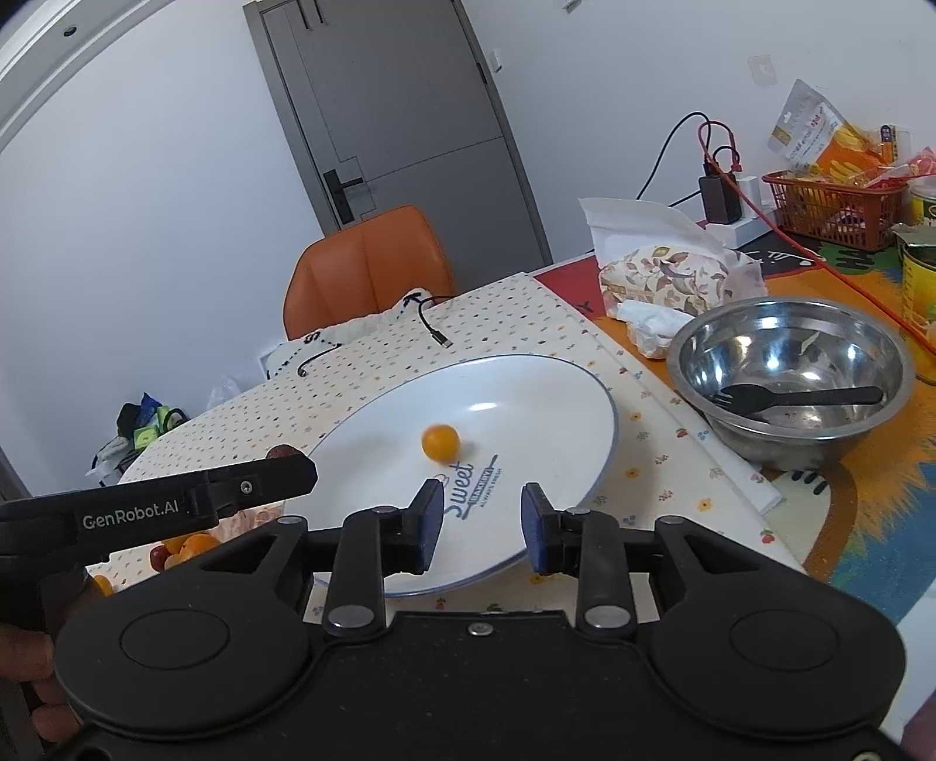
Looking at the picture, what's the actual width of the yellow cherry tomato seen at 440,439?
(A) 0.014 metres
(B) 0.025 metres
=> B
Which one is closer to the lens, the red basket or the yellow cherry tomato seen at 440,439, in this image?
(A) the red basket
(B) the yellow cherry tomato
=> B
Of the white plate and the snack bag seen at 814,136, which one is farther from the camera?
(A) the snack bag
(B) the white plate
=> A
